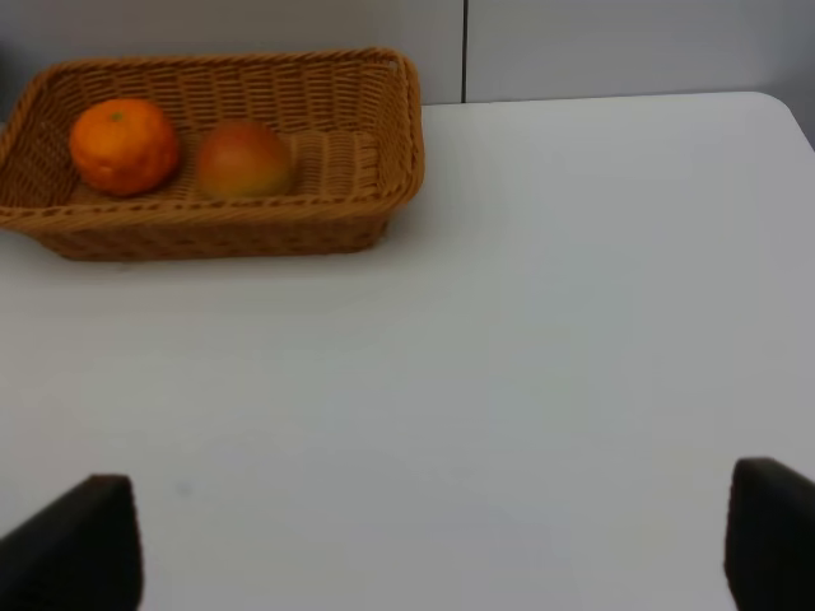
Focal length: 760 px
(1) Looking down the gripper's axis, how far ahead of the tips is the tan basket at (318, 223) in meters? Leave out the unit.
Solution: 0.368
(2) Check whether the tan basket lies right of the TCP. Write 1 for yes and 0 for no.
Solution: 0
